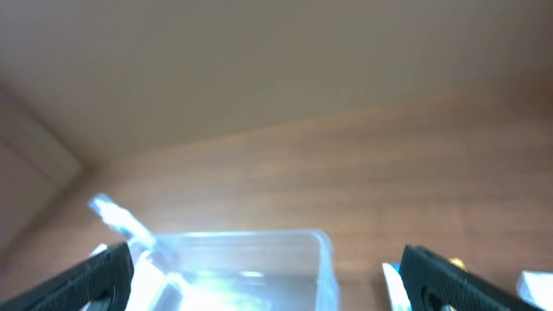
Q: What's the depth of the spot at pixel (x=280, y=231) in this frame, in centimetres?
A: Around 46 cm.
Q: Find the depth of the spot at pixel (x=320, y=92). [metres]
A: Maybe 0.63 m.
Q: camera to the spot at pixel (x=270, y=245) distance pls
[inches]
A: Depth: 14 in.
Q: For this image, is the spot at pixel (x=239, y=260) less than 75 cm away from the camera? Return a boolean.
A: True
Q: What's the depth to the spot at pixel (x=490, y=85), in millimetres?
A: Maybe 536 mm.
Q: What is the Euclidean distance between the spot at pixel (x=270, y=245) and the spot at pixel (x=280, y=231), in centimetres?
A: I get 10 cm.
